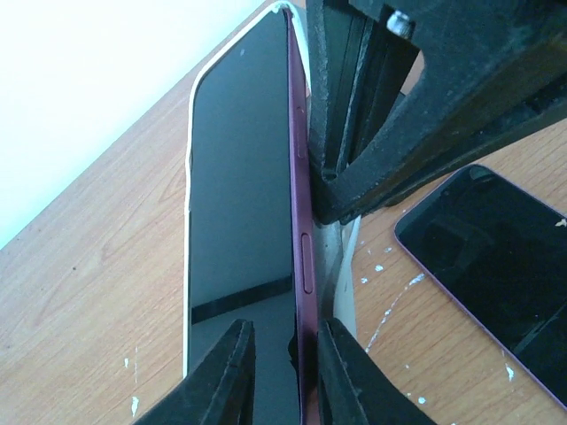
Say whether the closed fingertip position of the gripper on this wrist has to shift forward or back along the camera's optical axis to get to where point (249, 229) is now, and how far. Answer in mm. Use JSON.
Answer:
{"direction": "forward", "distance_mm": 31}

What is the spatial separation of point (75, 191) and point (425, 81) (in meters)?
0.546

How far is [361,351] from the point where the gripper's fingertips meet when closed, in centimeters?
2.9

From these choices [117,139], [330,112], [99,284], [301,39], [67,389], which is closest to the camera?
[330,112]

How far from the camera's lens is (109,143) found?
0.529 meters

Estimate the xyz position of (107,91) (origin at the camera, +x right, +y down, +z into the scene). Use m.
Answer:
(-0.243, -0.171, 0.482)

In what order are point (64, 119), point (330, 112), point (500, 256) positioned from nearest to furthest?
point (330, 112), point (500, 256), point (64, 119)

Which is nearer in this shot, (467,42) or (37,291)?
(467,42)

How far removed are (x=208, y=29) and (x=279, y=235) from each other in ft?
1.582

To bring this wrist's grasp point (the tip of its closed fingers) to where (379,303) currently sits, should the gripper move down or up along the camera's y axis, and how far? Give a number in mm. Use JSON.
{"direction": "down", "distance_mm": 21}

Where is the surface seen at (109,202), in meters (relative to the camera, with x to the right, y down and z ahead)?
(-0.217, -0.014, 0.436)

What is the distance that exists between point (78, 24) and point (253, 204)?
0.442m

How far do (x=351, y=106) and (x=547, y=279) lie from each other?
14.7 cm

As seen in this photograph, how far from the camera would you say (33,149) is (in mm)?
480

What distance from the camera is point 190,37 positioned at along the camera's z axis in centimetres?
49.0

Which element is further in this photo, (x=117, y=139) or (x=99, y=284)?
(x=117, y=139)

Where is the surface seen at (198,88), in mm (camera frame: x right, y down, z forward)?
(-43, -65, 180)

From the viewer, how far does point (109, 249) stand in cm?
38.7

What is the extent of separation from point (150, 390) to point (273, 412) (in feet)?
0.692

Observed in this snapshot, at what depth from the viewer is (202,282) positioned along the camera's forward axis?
0.146 metres

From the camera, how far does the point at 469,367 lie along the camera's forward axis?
0.176 metres

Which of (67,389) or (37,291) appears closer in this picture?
(67,389)

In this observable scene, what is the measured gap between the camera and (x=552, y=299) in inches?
6.53

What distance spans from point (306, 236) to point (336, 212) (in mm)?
12

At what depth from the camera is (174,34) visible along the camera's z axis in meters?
0.479

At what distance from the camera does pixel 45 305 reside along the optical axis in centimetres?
39.6

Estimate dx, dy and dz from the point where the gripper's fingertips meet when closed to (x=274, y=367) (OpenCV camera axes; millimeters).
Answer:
(-3, 11, 7)
